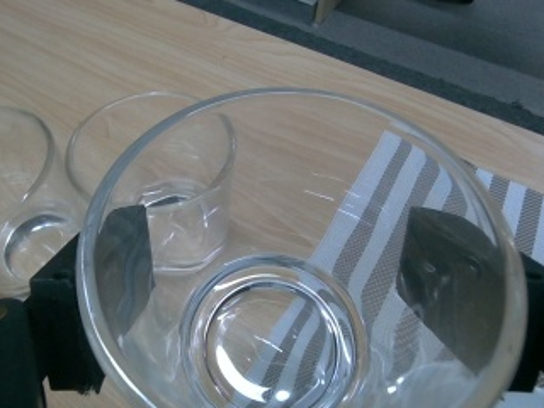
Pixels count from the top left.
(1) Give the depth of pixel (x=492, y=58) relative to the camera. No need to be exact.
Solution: It's about 1.4 m away.
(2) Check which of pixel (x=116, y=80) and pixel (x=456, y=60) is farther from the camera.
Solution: Pixel (x=456, y=60), I'd say.
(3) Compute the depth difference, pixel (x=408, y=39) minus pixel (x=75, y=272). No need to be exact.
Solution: Close to 1.3 m.
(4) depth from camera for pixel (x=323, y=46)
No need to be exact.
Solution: About 1.4 m from the camera.
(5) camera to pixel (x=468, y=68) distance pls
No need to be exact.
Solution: It's 1.3 m away.
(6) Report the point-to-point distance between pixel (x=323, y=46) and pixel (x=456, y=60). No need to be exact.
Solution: I'd say 0.5 m.
